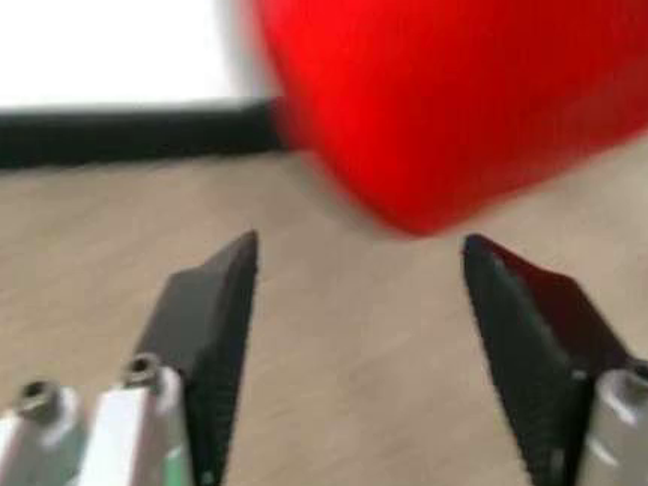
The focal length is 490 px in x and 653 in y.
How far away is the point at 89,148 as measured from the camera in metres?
0.456

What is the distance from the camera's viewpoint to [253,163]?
527mm

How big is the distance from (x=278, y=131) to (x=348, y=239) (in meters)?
0.116

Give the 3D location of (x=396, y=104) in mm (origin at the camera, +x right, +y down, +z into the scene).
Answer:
(26, -37, 177)

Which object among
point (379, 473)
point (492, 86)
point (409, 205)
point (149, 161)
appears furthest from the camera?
point (149, 161)

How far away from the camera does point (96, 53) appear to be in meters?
0.414

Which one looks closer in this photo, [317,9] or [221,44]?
[317,9]

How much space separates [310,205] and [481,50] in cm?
36.8

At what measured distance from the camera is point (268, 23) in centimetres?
19.8

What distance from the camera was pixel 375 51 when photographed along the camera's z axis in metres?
0.172

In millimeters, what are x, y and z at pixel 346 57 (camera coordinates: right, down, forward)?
(8, -50, 179)

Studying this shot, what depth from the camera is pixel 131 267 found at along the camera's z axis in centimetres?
42.3

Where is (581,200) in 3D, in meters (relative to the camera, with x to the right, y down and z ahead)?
(0.335, -0.040, 0.636)

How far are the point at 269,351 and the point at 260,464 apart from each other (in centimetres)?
7.7

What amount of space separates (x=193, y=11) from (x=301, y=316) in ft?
0.723

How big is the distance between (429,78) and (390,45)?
0.052 ft

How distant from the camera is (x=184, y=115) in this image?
0.475 meters

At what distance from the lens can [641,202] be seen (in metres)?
0.663

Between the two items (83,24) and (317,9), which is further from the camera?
(83,24)

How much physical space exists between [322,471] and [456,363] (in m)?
0.157

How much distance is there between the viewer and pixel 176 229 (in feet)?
1.496

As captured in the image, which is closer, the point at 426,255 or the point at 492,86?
the point at 492,86

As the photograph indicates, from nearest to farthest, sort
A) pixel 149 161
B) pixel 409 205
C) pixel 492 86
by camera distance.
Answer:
pixel 492 86
pixel 409 205
pixel 149 161
